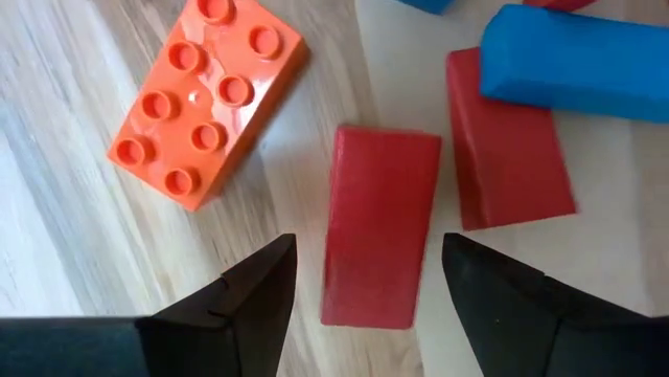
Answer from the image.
Horizontal side of the fingertips where the blue block at (575,63) appears: right
The vertical direction in the picture that takes the orange studded brick at (209,94) to the smooth red block at (378,226) is down.
Direction to move the gripper sideways, away from the orange studded brick at (209,94): right.
The smooth red block at (378,226) lies, in relation to the blue block at (575,63), on the left side of it in the image.
Gripper direction (vertical, image) to get away from the blue block at (575,63): down.
